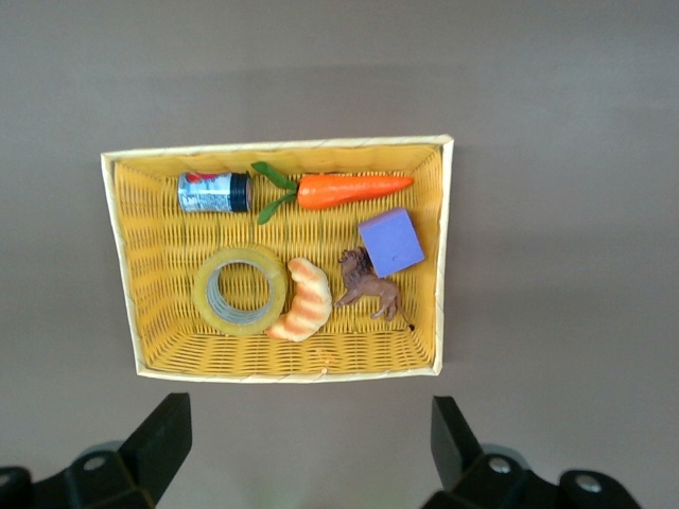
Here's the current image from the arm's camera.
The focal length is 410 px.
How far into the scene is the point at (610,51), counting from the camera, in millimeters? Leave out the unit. 488
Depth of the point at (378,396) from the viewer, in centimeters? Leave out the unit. 58.9
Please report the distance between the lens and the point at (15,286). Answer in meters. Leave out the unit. 0.549
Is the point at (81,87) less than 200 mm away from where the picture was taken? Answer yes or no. No
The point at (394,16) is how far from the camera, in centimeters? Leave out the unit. 47.9
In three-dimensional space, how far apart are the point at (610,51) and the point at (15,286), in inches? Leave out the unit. 32.2
